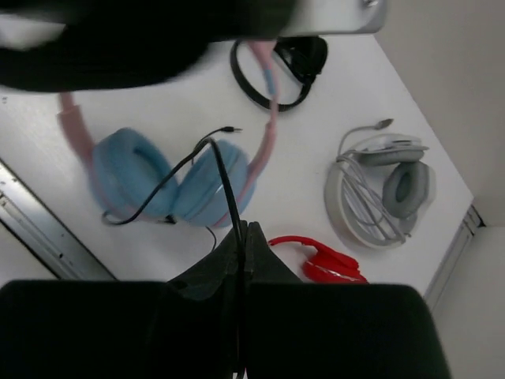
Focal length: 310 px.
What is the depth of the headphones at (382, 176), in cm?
53.9
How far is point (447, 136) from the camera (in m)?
0.72
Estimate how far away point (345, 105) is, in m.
0.61
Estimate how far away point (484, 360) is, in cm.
55.2
